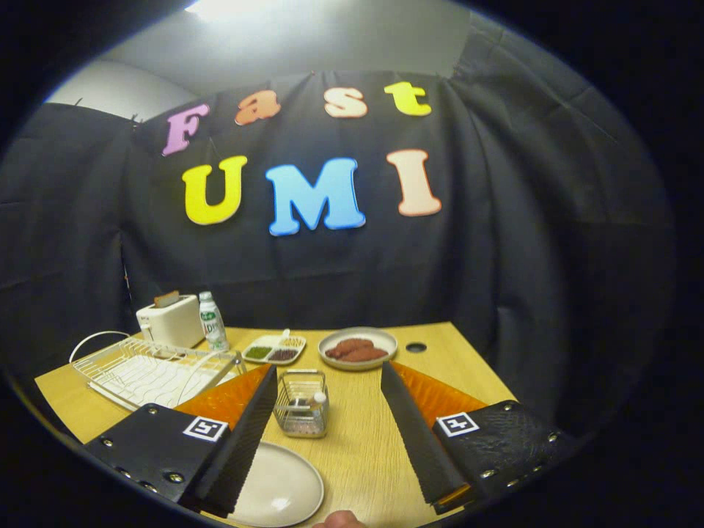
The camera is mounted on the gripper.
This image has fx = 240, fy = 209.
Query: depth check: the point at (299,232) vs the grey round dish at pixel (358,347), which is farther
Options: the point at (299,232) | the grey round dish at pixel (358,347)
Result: the point at (299,232)
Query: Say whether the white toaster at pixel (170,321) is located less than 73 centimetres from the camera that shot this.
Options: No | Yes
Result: Yes
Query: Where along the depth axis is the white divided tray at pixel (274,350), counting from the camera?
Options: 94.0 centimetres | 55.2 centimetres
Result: 55.2 centimetres
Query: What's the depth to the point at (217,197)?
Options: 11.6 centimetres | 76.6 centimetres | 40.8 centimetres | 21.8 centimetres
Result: 76.6 centimetres
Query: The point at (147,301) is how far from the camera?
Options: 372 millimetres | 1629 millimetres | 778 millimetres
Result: 778 millimetres
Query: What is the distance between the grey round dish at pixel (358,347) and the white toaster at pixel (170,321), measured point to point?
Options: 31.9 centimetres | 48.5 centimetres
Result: 48.5 centimetres
